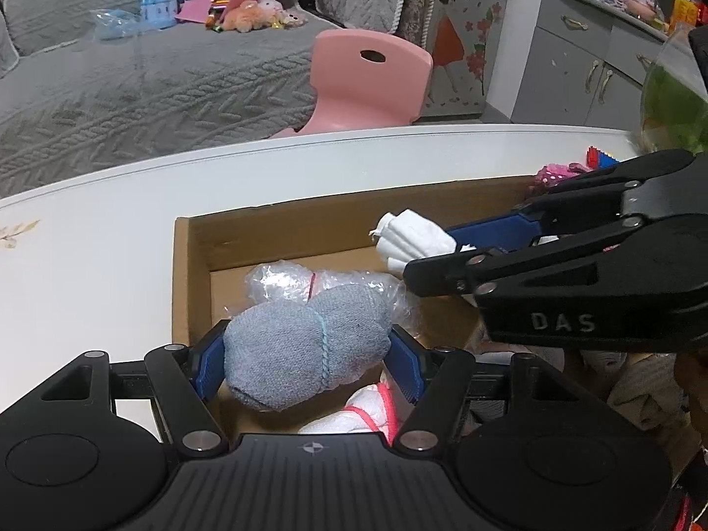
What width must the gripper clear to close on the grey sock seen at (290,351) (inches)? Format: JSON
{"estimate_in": 1.3}
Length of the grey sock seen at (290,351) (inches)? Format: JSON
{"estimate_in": 2.3}
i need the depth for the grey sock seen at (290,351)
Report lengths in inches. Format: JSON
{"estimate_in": 4.7}
